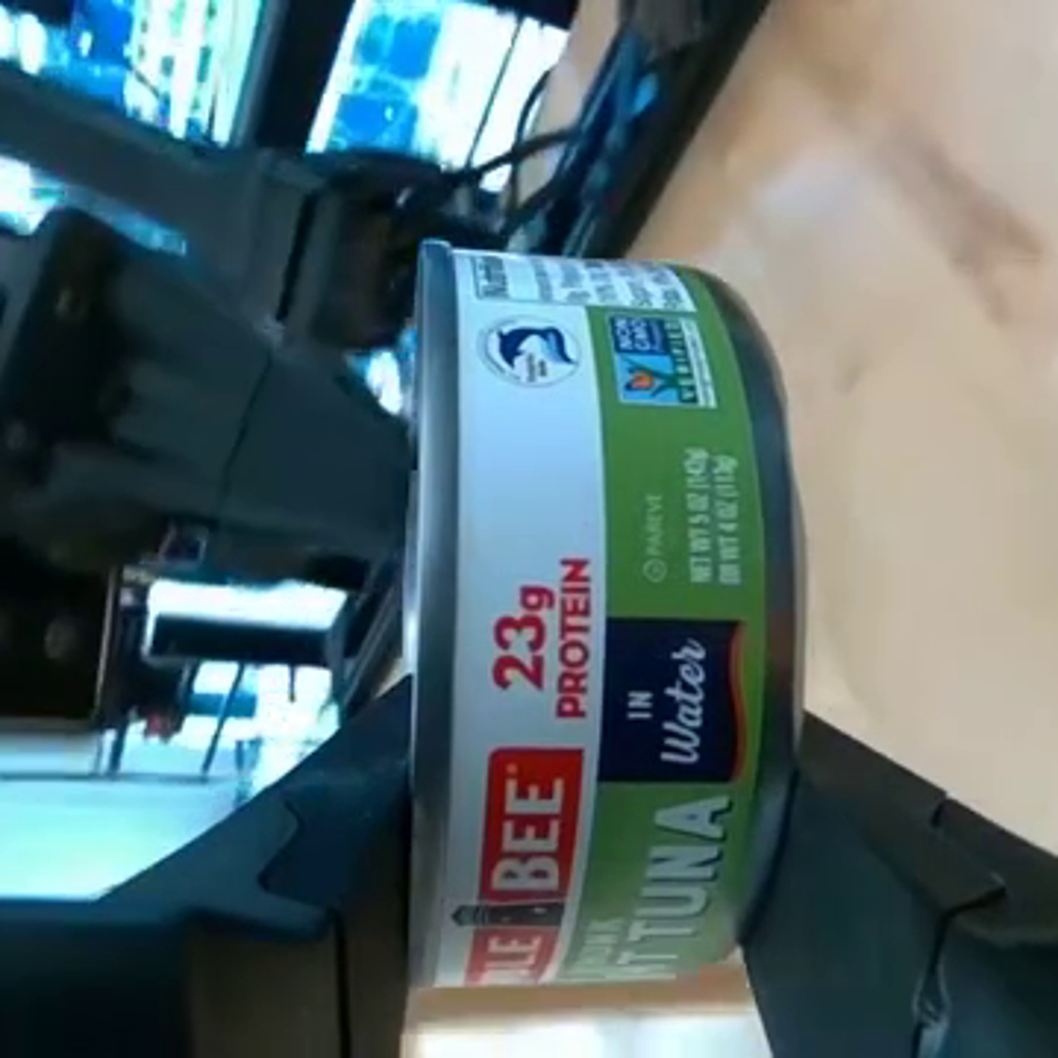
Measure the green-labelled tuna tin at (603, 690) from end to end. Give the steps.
True size ~ 7.3 cm
Opposite edges: (603, 263), (603, 983)
Apparent size = 983 - 263 = 720 px
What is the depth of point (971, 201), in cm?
26.3
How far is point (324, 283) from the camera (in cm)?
42.5
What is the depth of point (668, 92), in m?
0.376
